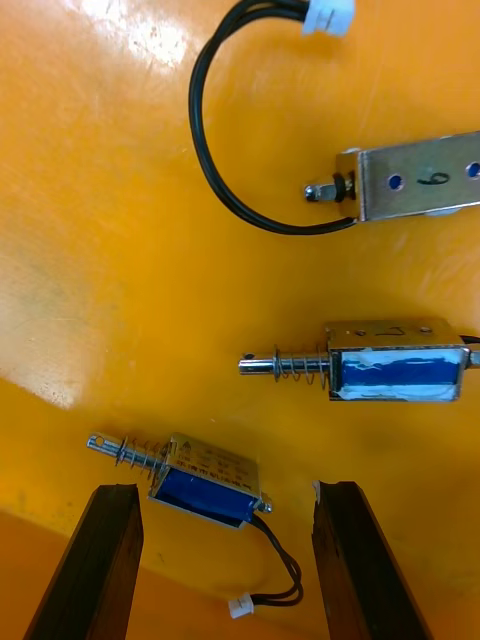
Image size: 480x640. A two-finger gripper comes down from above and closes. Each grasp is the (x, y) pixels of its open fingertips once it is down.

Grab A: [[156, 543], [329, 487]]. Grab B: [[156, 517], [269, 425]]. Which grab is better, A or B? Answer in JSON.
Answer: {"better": "B", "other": "slips"}

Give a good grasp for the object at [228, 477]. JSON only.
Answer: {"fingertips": [[166, 508], [216, 422]]}

